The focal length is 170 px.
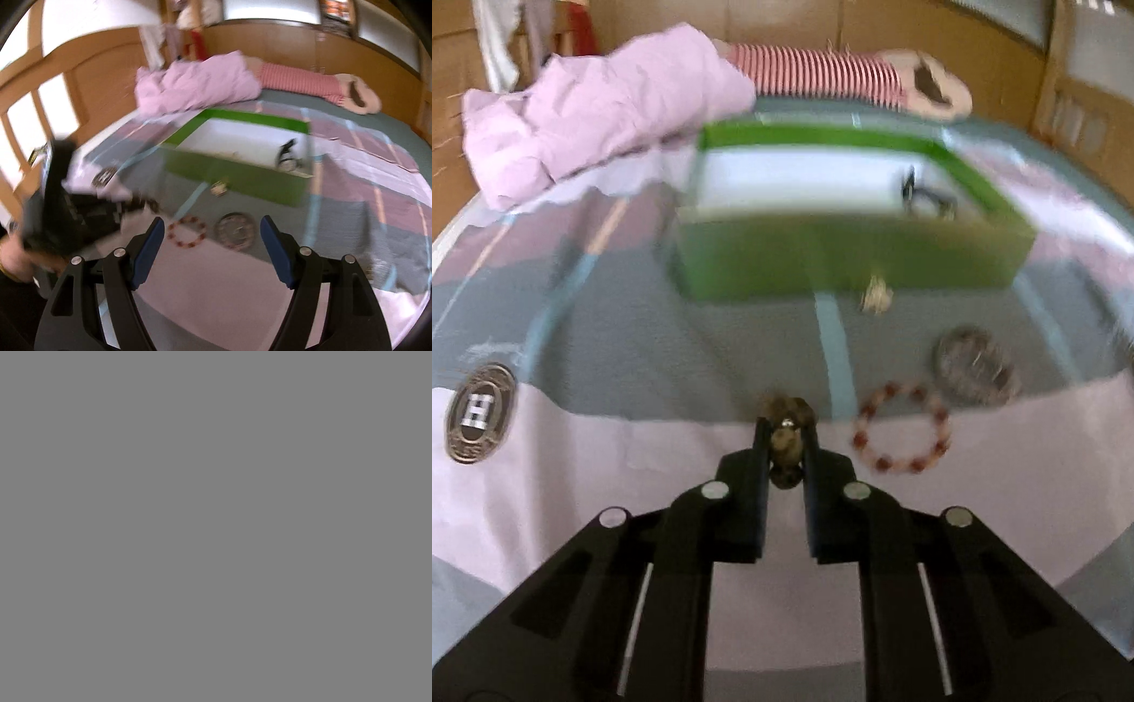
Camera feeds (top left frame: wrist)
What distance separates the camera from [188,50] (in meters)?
0.91

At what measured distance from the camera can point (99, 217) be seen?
14.4 cm

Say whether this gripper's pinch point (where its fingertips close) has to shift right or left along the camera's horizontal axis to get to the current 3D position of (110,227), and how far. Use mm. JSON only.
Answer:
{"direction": "left", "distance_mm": 107}

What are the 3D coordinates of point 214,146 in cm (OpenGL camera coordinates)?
(0.0, 7.3, -40.7)

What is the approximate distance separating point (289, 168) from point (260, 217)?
0.424 ft

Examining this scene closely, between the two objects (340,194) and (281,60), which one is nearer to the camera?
(340,194)

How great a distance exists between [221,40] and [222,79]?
0.69 m

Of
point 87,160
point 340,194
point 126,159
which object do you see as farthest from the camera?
point 87,160

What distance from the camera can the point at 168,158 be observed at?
32.1 centimetres

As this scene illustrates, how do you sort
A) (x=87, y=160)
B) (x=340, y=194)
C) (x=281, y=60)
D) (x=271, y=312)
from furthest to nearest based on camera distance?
(x=281, y=60) > (x=87, y=160) > (x=340, y=194) > (x=271, y=312)

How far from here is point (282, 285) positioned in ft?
0.55

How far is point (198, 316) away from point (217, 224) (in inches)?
5.62

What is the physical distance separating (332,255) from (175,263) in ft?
0.76

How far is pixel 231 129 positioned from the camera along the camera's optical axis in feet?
1.44

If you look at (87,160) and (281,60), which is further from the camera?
(281,60)

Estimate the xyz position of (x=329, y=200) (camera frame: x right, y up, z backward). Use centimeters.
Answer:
(21.4, -4.7, -25.2)

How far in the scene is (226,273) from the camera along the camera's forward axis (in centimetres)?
19.1

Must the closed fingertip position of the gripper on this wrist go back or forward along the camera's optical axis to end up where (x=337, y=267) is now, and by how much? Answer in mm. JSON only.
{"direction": "back", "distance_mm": 69}

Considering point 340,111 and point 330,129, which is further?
point 340,111

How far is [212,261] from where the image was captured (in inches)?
8.14

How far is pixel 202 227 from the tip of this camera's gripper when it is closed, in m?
0.13

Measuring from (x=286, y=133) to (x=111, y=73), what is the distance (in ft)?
2.27

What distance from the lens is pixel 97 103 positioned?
49.3 centimetres

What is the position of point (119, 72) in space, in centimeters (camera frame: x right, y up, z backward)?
(-40.7, 44.4, -52.6)

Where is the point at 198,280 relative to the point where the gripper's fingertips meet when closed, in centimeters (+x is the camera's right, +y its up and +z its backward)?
(-2.2, -10.0, -5.8)

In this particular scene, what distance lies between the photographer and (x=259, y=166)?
23.4 centimetres

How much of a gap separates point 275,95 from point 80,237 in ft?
3.00
